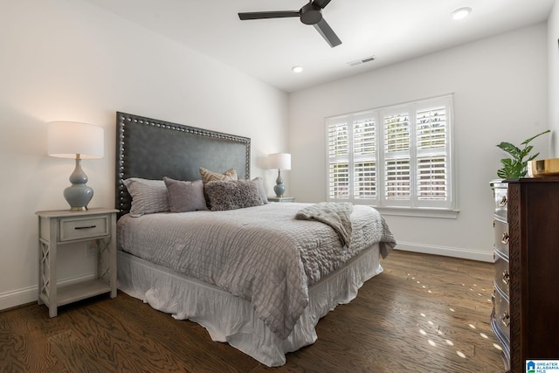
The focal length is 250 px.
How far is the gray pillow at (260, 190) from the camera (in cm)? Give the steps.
Opposite edges: (256, 177), (267, 203)
True span ≈ 37.3 cm
Span in pixels = √((267 − 256)² + (203 − 177)²) = 28 px
Depth = focal length × true span / span in pixels = 250 × 37.3 / 28 = 333.0 cm
